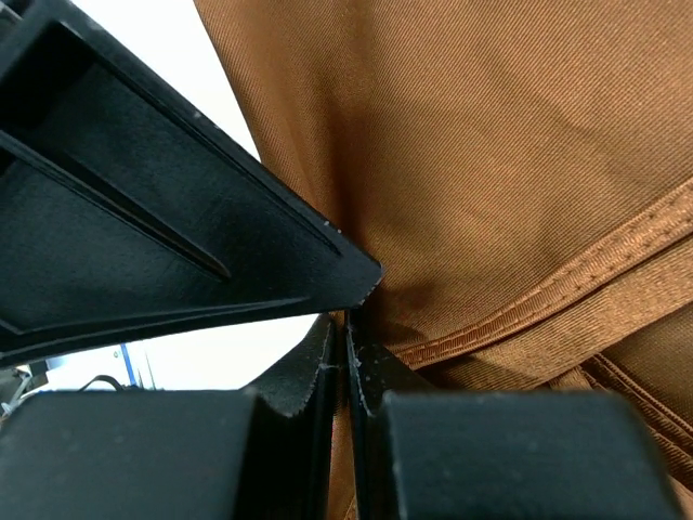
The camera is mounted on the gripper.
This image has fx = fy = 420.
> In terms of depth, which comes first from the camera: the surface at (401,55) or the surface at (617,100)? Reply in plain English.
Looking at the surface at (401,55) and the surface at (617,100), the camera sits closer to the surface at (617,100).
> What's the as-the-crow-flies distance from the surface at (337,285) to the surface at (423,204)? [inches] Reply in plain English.
The surface at (423,204) lies at a distance from the surface at (337,285) of about 1.5 in.
> What's the depth to the surface at (540,243)? [inches] Reply in plain English.
From the viewpoint of this photo, the surface at (540,243) is 3.9 in away.
